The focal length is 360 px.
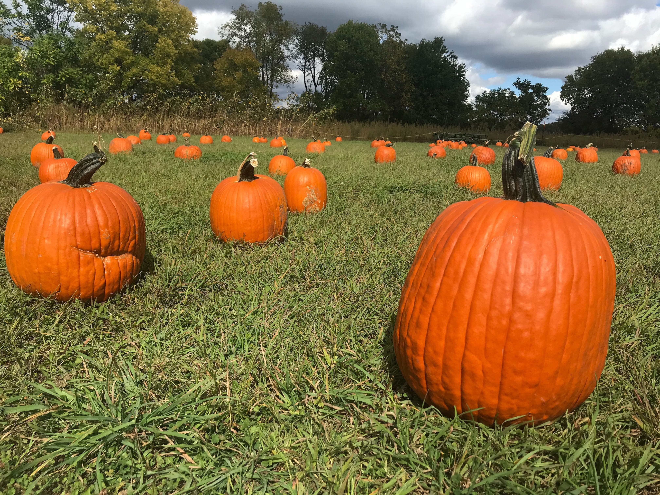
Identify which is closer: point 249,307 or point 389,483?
point 389,483

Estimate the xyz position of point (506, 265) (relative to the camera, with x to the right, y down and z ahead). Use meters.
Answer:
(0.70, 0.07, 1.44)

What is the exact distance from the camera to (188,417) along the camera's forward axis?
1540mm

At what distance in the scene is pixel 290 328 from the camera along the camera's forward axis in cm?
219

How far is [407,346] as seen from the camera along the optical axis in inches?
64.3

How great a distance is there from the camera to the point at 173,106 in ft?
62.1

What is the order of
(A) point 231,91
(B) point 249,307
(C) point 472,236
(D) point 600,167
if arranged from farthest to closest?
(A) point 231,91, (D) point 600,167, (B) point 249,307, (C) point 472,236

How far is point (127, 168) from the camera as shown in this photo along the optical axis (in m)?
6.69

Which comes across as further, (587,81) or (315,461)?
(587,81)

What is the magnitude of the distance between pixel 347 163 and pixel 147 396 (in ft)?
24.5

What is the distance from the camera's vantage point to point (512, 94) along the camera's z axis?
164 feet

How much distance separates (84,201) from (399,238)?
262cm

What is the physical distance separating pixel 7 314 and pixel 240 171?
2122mm

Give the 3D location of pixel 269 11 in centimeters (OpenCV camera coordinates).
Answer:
(-712, -2760, 4222)

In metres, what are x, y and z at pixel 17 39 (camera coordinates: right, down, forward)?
(-18.20, -12.11, 21.05)

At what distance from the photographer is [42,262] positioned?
7.64 feet

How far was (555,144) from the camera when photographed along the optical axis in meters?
23.6

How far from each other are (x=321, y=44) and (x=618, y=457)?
174 ft

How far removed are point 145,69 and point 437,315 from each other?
36631mm

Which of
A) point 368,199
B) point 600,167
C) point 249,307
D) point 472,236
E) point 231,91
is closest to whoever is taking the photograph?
point 472,236

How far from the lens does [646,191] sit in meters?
6.07

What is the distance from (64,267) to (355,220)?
2712 mm

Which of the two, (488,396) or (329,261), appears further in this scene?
(329,261)
